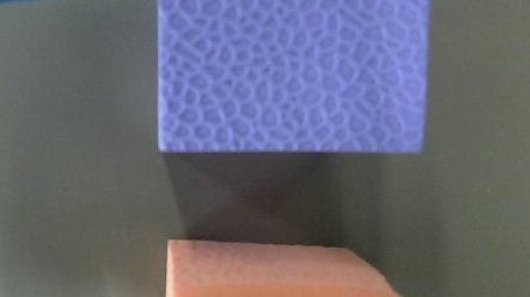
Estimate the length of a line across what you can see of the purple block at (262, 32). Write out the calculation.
Real span ≈ 5.9 cm
Edges: (159, 32), (427, 32)
Apparent span = 427 - 159 = 268 px
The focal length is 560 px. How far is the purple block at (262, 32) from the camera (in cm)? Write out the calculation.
Depth = focal length · real span / apparent span = 560 · 5.9 / 268 = 12.3 cm
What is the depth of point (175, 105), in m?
0.117
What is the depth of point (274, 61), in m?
0.120
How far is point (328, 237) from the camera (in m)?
0.190
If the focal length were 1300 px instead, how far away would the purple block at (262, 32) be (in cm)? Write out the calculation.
Depth = focal length · real span / apparent span = 1300 · 5.9 / 268 = 28.6 cm
